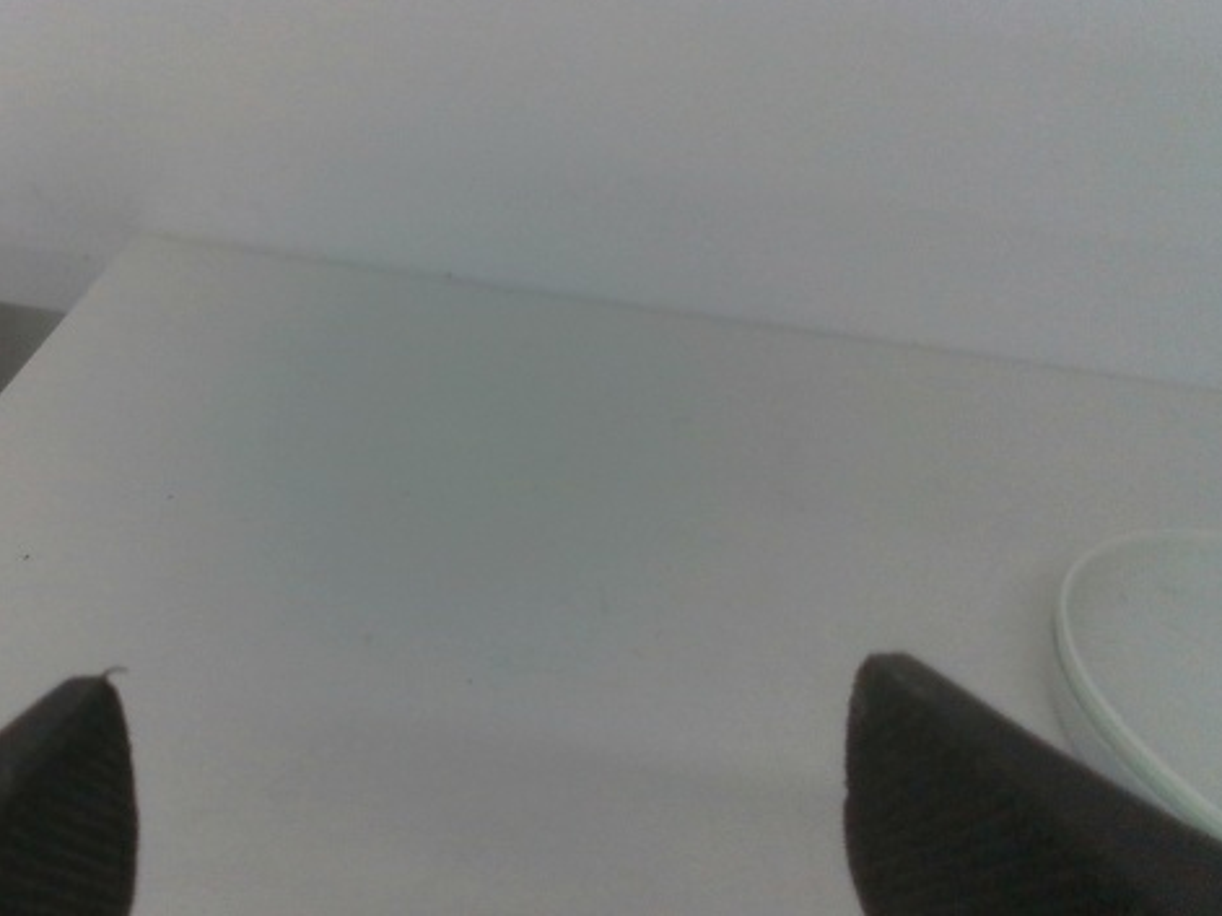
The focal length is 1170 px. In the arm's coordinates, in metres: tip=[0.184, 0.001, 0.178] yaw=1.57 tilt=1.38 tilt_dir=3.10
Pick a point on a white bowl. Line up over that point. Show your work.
White bowl: at (1168, 608)
Spot straight below the gripper: below the image
Offset right in the image ≈ 0.291 m
Offset up in the image ≈ 0.243 m
Image right, in the arm's axes = (cos(yaw), sin(yaw)) = (cos(1.57), sin(1.57)) = (0.001, 1.000)
Image up, in the arm's axes = (-sin(yaw), cos(yaw)) = (-1.000, 0.001)
Move = offset right × image right + offset up × image up = 0.291 × (0.001, 1.000) + 0.243 × (-1.000, 0.001) = (-0.243, 0.291) m
Goal = tip + move = (0.184, 0.001) + (-0.243, 0.291) = (-0.059, 0.292) m
Length of the move = √((-0.243)² + 0.291²) = 0.379 m
Lined up before the move (within 0.02 m)? 0.379 ≥ 0.02, so no
